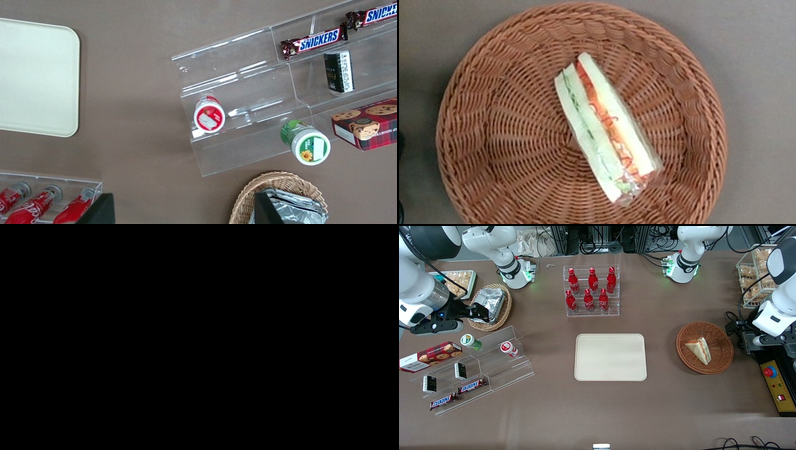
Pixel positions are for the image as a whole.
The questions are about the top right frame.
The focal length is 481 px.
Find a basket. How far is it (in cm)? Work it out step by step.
Pixel: (506, 157)
Opposite edges: (436, 143), (725, 143)
Apparent span = 725 - 436 = 289 px
Real span ≈ 28.8 cm
Depth = focal length · real span / apparent span = 481 · 28.8 / 289 = 47.9 cm
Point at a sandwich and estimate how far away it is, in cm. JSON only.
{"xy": [607, 129], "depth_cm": 45.6}
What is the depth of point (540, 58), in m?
0.505
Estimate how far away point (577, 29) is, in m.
0.483
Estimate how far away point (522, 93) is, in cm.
51.3
